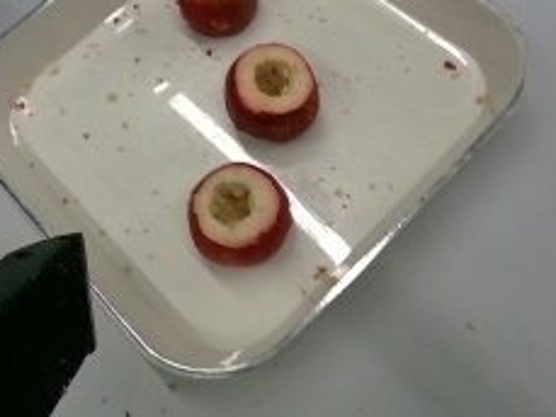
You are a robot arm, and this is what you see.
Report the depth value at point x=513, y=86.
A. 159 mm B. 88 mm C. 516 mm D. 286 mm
A
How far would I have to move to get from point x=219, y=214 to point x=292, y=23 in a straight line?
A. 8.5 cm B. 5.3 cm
A
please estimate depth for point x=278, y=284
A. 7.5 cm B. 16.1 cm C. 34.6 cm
B
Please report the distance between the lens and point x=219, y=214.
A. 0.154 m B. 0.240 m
A
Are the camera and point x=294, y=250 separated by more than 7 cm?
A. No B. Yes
B
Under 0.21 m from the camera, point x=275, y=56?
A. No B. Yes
B
